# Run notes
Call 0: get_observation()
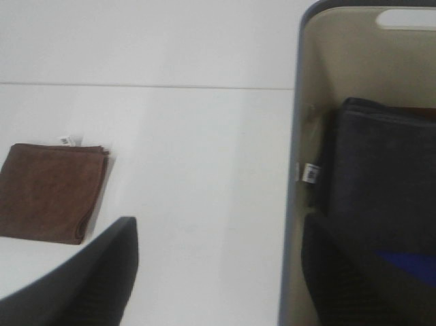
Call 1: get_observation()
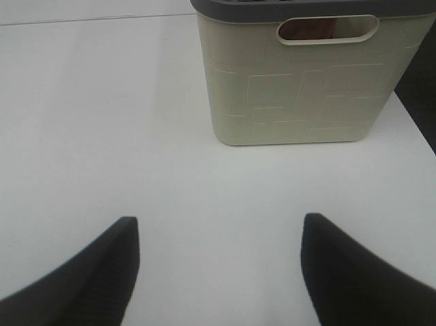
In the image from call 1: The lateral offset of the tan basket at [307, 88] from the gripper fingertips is 106 millimeters to the right.
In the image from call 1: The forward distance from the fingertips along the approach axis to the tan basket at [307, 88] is 280 millimeters.
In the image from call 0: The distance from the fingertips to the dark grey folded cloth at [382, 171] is 371 millimeters.
